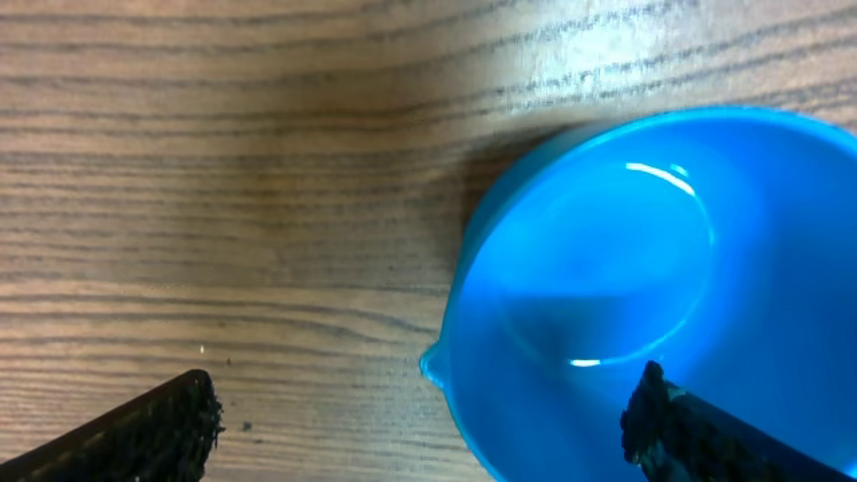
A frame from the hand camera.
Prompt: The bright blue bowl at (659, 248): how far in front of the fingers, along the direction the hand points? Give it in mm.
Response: 32 mm

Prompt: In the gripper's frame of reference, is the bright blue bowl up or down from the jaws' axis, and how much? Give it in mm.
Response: up: 20 mm

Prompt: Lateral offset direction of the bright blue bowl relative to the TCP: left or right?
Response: right

